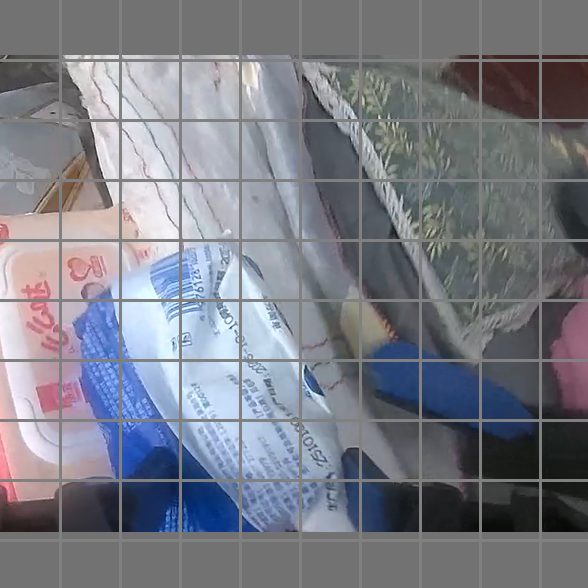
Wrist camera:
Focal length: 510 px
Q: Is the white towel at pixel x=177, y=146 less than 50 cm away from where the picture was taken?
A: Yep
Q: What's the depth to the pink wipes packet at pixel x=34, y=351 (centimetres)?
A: 19.3
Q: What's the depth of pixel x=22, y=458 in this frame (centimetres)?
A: 17.0
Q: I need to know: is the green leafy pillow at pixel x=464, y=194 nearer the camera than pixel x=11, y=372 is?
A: Nope
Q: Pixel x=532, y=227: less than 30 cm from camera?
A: Nope
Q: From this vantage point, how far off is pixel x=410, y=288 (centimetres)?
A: 36.0
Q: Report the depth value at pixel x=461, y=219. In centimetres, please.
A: 39.2
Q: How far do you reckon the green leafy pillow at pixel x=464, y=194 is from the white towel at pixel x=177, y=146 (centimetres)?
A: 24.9
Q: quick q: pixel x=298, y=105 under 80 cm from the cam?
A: Yep
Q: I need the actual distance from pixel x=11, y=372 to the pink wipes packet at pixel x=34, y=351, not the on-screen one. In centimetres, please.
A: 1.4
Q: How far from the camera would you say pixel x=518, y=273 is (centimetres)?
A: 41.3
